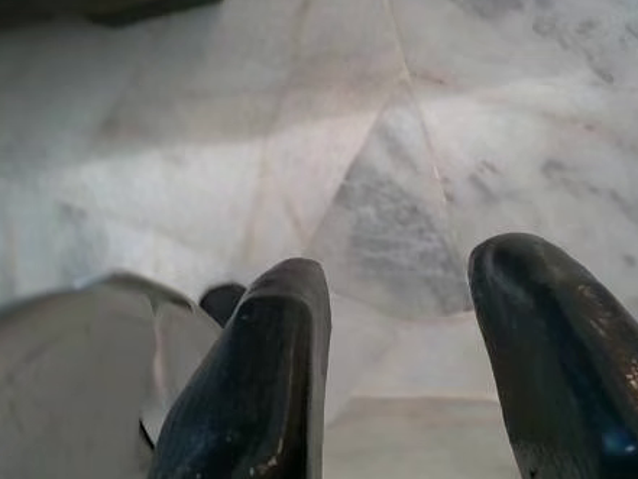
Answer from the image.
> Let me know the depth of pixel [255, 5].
approximately 60.7 centimetres
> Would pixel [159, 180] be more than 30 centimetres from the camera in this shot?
yes
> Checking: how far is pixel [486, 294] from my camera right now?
approximately 9.1 centimetres
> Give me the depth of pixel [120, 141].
approximately 61.3 centimetres
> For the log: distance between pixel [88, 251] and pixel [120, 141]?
approximately 12.2 centimetres
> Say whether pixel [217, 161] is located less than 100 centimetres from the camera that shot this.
yes
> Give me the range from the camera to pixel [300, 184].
approximately 62.0 centimetres
